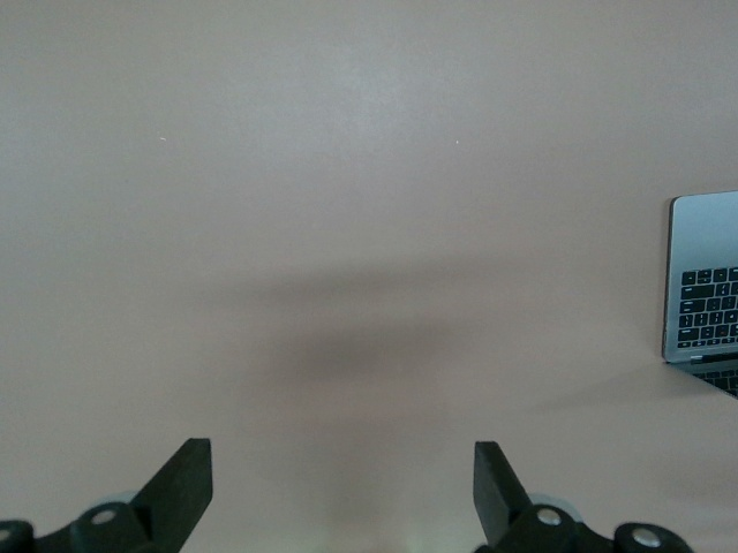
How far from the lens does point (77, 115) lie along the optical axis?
1.585 ft

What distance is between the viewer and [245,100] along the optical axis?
1.591ft

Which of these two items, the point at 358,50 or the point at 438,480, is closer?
the point at 358,50

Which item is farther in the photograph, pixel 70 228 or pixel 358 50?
pixel 70 228

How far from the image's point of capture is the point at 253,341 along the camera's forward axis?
548 mm

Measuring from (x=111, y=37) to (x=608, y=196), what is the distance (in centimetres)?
57.6

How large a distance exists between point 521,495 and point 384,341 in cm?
43.8

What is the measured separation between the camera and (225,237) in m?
0.52

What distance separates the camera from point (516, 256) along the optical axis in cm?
53.4

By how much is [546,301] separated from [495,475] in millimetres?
460

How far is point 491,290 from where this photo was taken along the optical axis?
542 millimetres

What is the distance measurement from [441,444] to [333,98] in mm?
447

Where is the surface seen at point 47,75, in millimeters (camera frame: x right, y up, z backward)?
(-346, 220, -473)

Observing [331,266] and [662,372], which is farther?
[662,372]

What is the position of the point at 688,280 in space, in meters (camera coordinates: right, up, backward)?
(0.387, 0.001, -0.541)

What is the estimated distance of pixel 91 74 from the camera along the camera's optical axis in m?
0.47

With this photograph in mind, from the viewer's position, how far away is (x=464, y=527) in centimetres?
61.8
